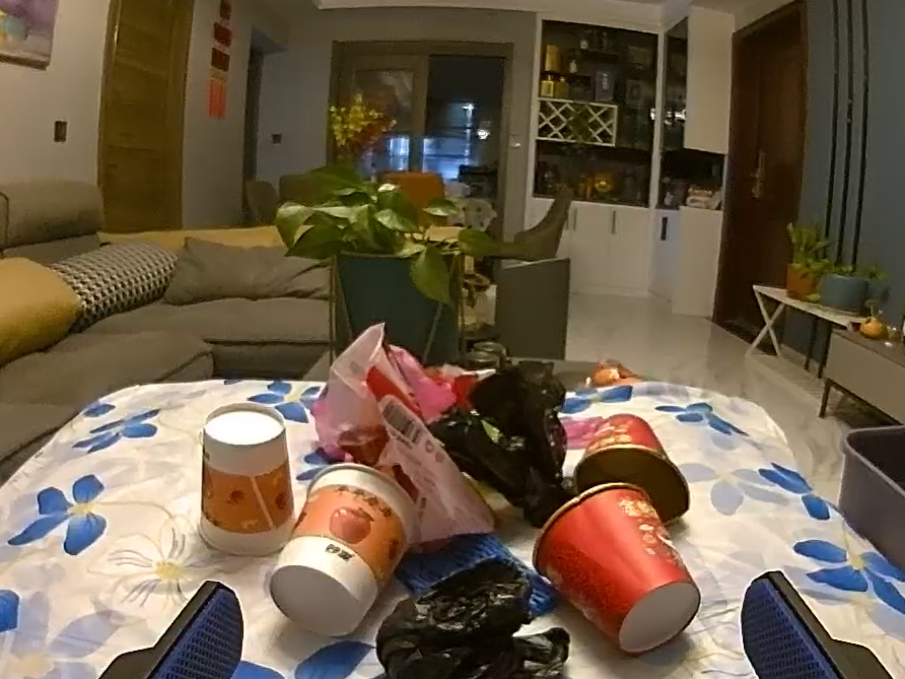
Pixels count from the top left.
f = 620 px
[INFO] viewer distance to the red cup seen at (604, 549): 0.3 m
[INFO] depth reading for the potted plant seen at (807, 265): 2.6 m
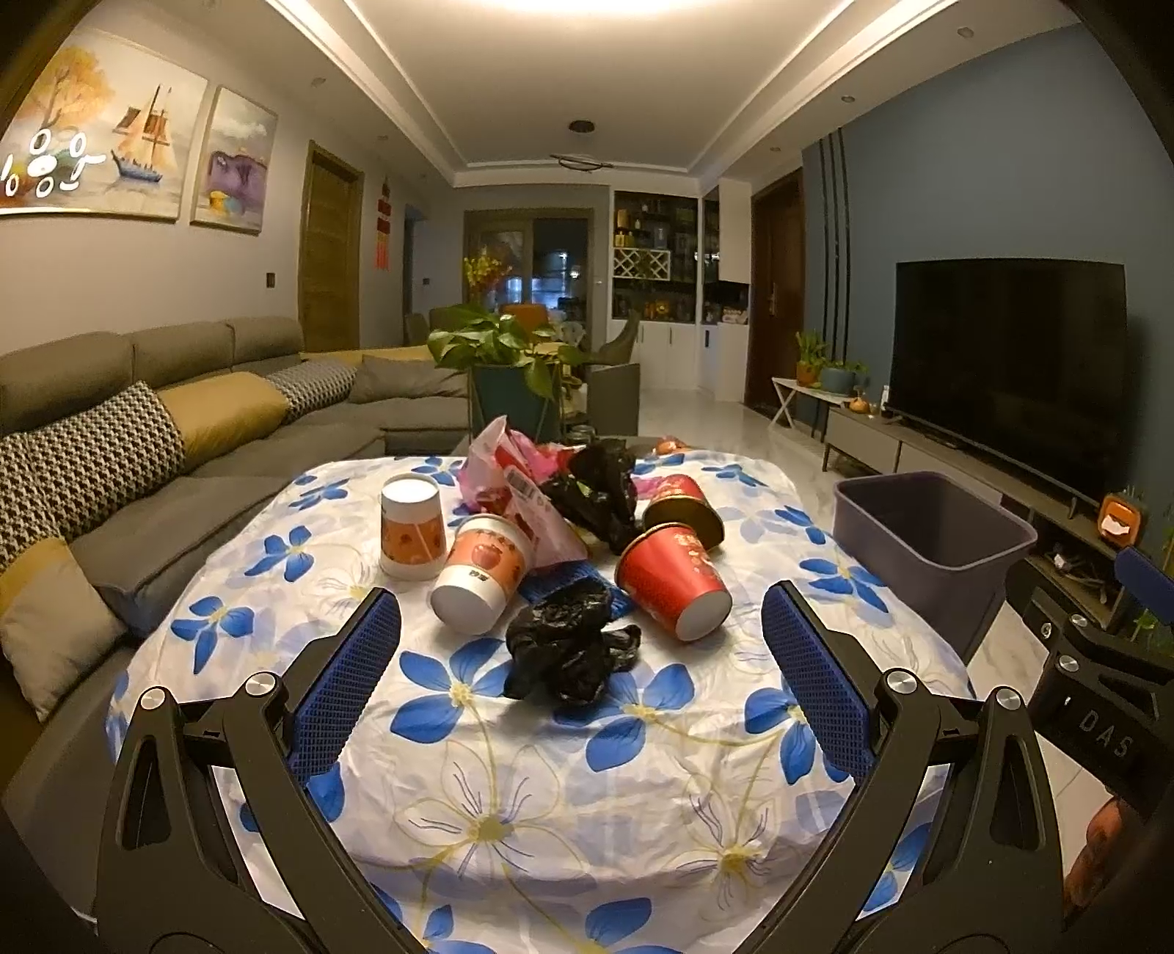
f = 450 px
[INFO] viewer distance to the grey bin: 0.5 m
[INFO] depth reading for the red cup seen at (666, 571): 0.3 m
